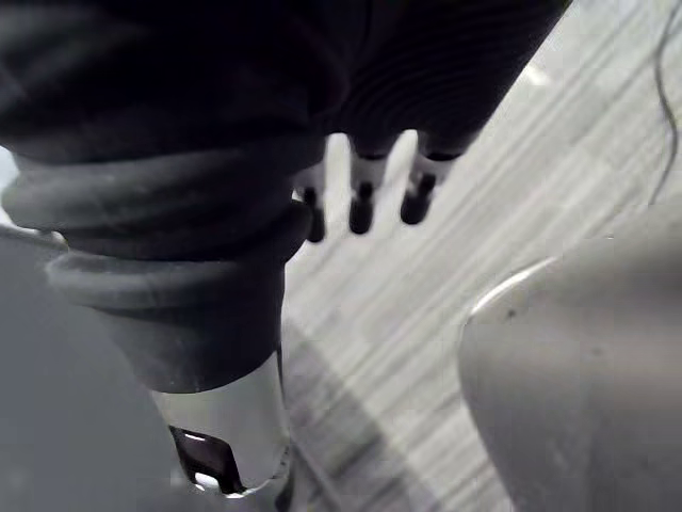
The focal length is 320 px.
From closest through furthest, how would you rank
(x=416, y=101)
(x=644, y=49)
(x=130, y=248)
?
(x=130, y=248) < (x=416, y=101) < (x=644, y=49)

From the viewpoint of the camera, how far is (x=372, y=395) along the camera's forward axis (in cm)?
66.3

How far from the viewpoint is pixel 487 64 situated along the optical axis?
7.3cm

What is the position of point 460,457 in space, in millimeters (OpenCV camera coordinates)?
(229, 339, 581)

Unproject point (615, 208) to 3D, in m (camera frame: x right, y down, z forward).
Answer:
(0.476, -0.102, 0.542)

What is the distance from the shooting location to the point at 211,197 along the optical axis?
55 millimetres

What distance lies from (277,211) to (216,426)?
0.185ft

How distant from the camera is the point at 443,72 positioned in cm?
7.3

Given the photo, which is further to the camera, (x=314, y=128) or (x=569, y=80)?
(x=569, y=80)

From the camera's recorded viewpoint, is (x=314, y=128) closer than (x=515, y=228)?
Yes

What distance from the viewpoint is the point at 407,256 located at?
67.5 cm

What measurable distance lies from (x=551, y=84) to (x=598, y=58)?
0.279ft

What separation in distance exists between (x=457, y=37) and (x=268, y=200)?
50 millimetres

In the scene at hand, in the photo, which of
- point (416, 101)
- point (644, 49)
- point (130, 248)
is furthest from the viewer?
point (644, 49)

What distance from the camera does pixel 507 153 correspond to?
62.2 cm

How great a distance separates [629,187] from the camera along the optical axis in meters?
0.54

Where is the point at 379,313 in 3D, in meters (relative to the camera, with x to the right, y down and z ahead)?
(0.098, 0.093, 0.680)

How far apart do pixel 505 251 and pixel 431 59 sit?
0.61m

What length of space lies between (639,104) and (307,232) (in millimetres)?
759

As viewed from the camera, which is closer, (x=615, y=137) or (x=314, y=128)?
(x=314, y=128)

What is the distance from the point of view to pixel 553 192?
1.911 feet

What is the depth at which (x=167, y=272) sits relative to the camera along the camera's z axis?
0.06 m

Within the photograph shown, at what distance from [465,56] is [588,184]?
654 mm
